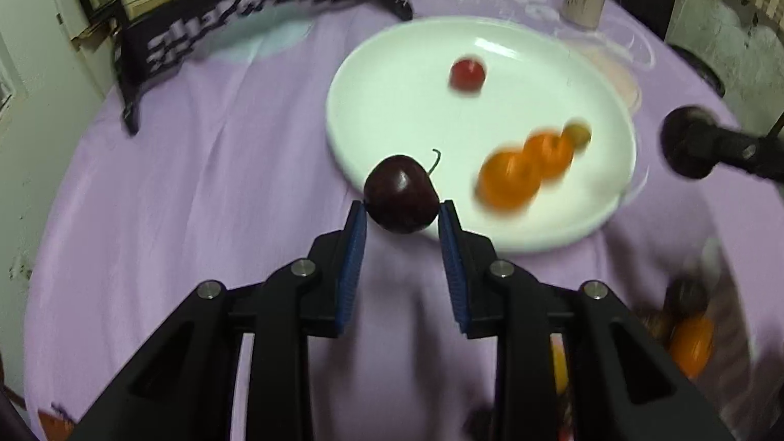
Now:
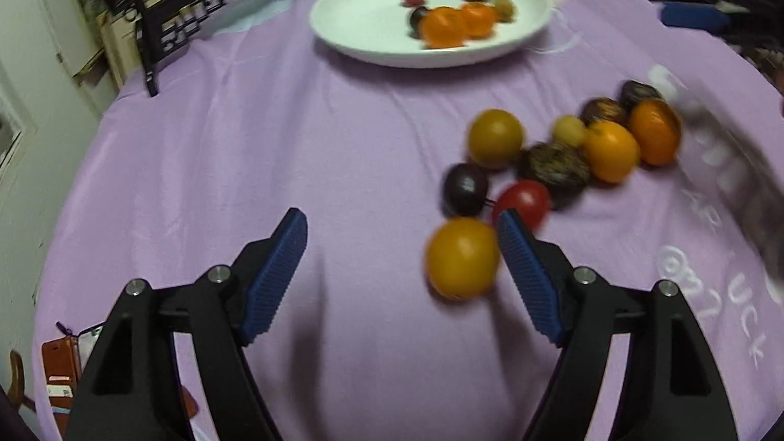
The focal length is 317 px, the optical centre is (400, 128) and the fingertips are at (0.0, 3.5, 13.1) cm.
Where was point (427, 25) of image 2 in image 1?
[490, 175]
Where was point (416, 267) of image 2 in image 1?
out of view
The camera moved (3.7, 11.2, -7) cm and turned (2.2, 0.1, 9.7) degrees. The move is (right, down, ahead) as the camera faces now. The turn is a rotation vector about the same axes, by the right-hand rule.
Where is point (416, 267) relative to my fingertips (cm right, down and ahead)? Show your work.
Match in image 1: out of view, so can't triangulate
Depth by eye ≈ 14.8 cm
Right of the camera ≈ 0.8 cm
Down from the camera ≈ 7.0 cm
Offset = (right, down, depth) - fingertips = (0.8, 7.0, 14.8) - (0.0, 3.5, 13.1) = (0.8, 3.5, 1.7) cm
Would the fingertips close on that exact spot? no
